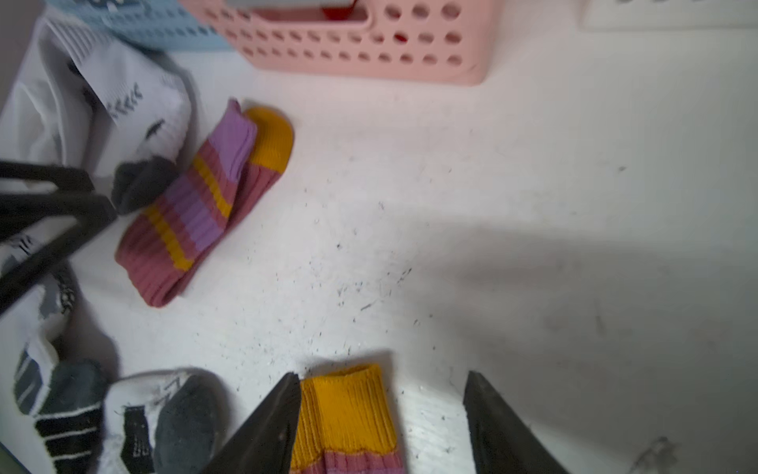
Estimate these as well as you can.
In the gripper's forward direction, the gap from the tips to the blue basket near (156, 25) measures 22.5 cm.
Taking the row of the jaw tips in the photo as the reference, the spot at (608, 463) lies below it.
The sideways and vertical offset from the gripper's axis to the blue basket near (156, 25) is 20.3 cm left and 13.8 cm up.
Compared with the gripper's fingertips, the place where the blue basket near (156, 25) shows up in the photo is higher.
